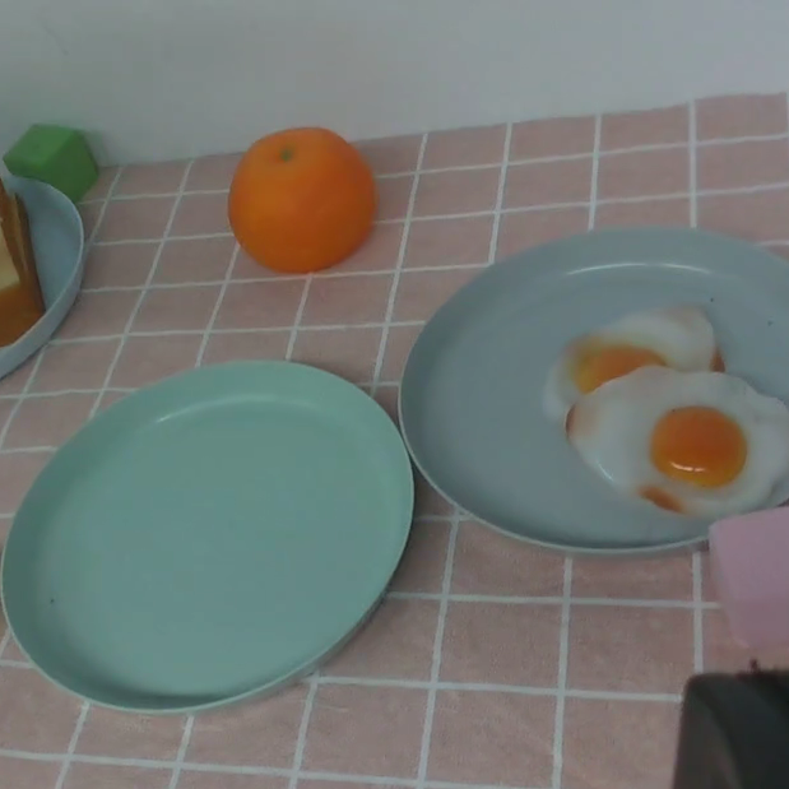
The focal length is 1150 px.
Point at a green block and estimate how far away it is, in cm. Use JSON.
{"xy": [51, 157], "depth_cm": 69.1}
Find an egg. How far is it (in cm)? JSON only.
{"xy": [686, 437], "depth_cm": 46.4}
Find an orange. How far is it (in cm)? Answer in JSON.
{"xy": [301, 186], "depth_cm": 56.7}
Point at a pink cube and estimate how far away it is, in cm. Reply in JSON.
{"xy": [776, 578], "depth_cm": 39.7}
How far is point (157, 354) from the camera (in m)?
0.605
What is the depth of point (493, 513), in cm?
48.0
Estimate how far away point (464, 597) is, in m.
0.464
